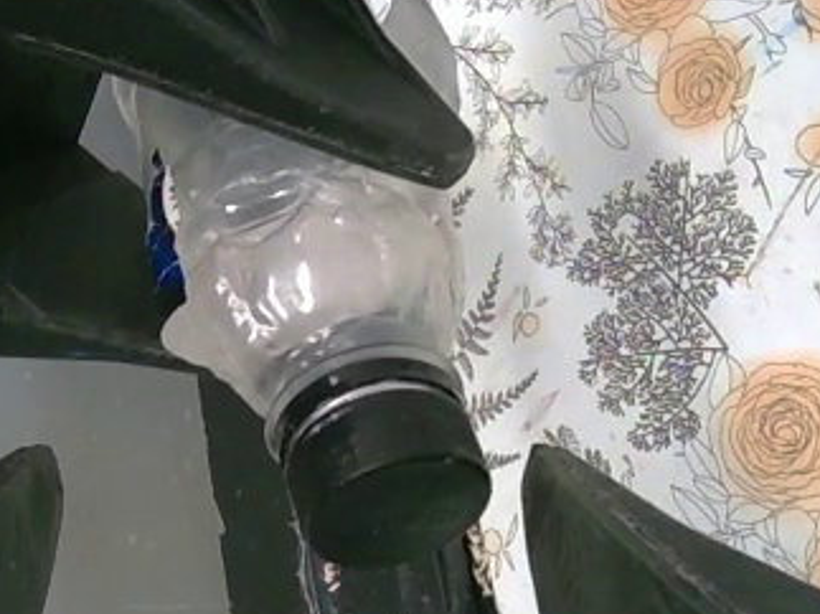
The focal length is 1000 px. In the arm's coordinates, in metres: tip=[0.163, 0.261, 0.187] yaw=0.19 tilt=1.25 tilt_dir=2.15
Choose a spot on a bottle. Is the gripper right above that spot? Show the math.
Bottle: at (308, 270)
Spot straight below the gripper: (295, 466)
Offset right in the picture ≈ 0.001 m
Offset up in the picture ≈ 0.030 m
Picture right, in the arm's axes = (cos(yaw), sin(yaw)) = (cos(0.19), sin(0.19)) = (0.982, 0.189)
Picture up, in the arm's axes = (-sin(yaw), cos(yaw)) = (-0.189, 0.982)
Move = offset right * picture right + offset up * picture up = 0.001 * (0.982, 0.189) + 0.030 * (-0.189, 0.982) = (-0.005, 0.030) m
New position = tip + move = (0.163, 0.261) + (-0.005, 0.030) = (0.158, 0.291) m
Length of the move = sqrt((-0.005)^2 + 0.030^2) = 0.030 m
Lined up (within 0.02 m)? 0.030 >= 0.02, so no
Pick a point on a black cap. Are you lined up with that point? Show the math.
Black cap: at (387, 478)
Spot straight below the gripper: (295, 466)
Offset right in the picture ≈ 0.015 m
Offset up in the picture ≈ -0.003 m
Picture right, in the arm's axes = (cos(yaw), sin(yaw)) = (cos(0.19), sin(0.19)) = (0.982, 0.189)
Picture up, in the arm's axes = (-sin(yaw), cos(yaw)) = (-0.189, 0.982)
Move = offset right * picture right + offset up * picture up = 0.015 * (0.982, 0.189) + (-0.003) * (-0.189, 0.982) = (0.015, 0.000) m
New position = tip + move = (0.163, 0.261) + (0.015, 0.000) = (0.178, 0.261) m
Length of the move = sqrt(0.015^2 + 0.000^2) = 0.015 m
Lined up (within 0.02 m)? 0.015 < 0.02, so yes
